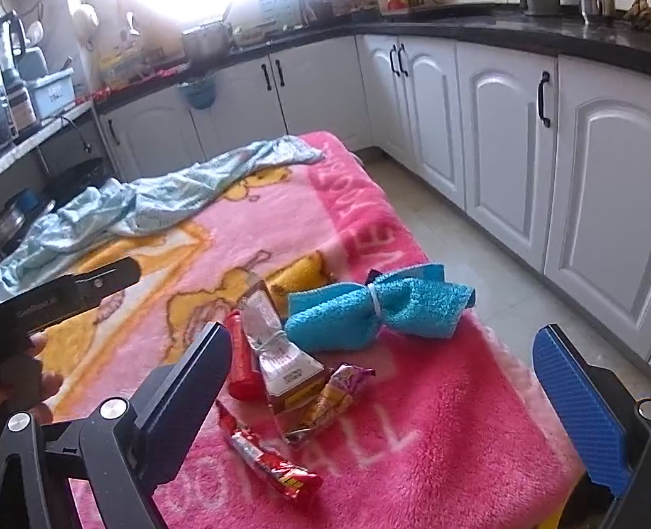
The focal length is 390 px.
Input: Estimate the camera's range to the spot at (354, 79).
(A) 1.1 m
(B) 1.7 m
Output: (B)
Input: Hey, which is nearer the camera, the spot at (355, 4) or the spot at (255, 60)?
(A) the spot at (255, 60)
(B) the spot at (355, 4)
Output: (A)
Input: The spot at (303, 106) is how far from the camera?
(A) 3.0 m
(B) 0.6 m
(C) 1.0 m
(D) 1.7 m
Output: (D)
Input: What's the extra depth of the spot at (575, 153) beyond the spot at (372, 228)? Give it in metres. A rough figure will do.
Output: 0.2 m
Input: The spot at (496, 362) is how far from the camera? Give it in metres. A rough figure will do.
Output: 0.3 m
